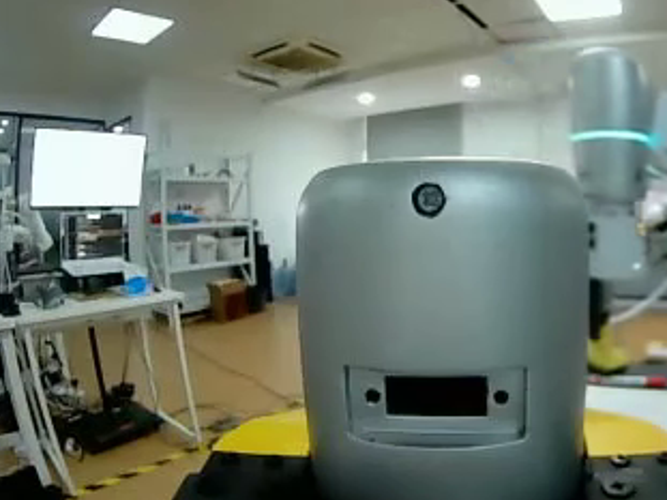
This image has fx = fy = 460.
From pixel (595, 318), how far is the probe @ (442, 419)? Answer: 0.57 metres
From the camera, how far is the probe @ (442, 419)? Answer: 0.07 metres
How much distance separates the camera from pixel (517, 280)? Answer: 0.06 metres
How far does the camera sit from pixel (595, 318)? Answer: 0.53 metres
